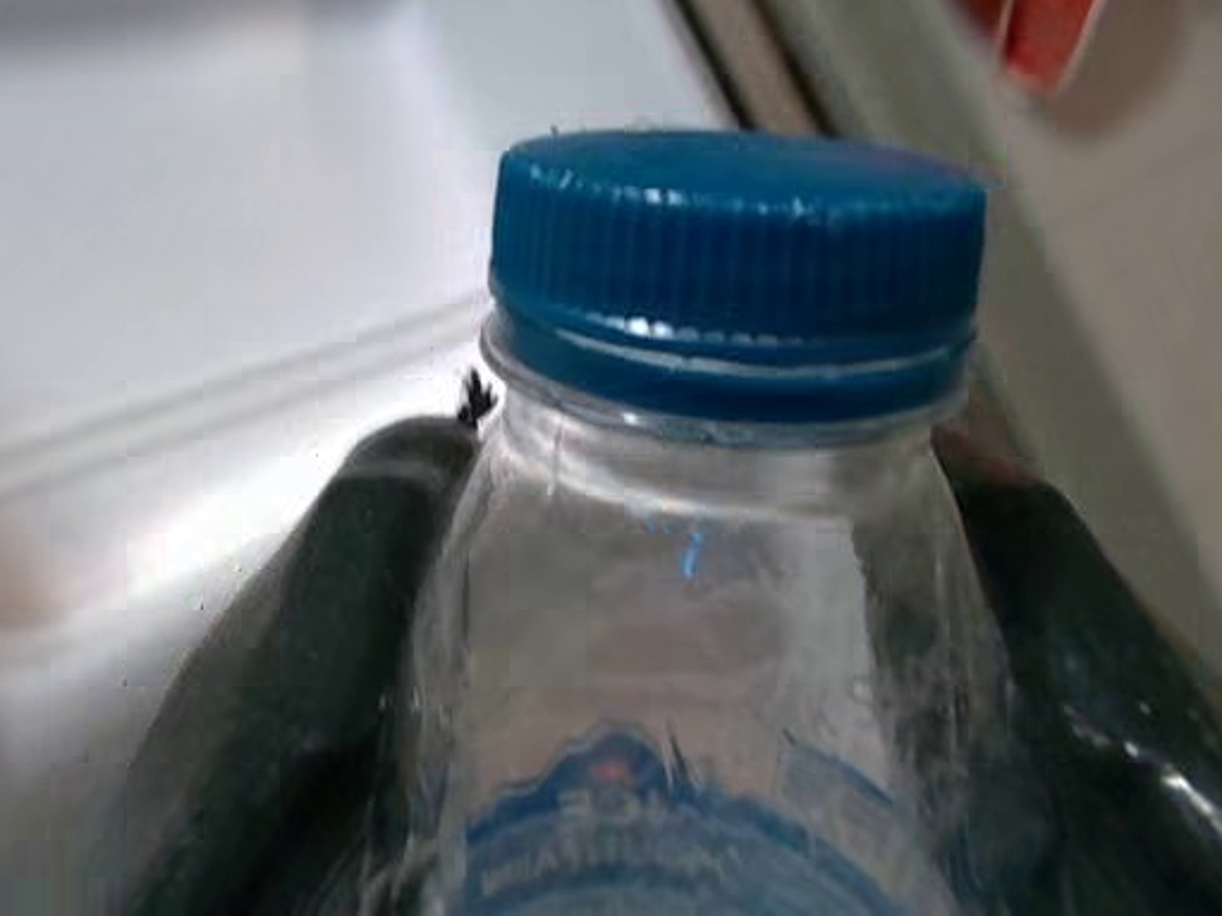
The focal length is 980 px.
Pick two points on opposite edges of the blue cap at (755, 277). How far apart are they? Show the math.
Real size ≈ 3.2 cm
Edges: (493, 254), (977, 298)
Apparent size = sqrt((977 - 493)^2 + (298 - 254)^2) = 486 px
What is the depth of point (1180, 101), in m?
0.861
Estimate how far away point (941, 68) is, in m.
0.905
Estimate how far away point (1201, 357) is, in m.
0.840
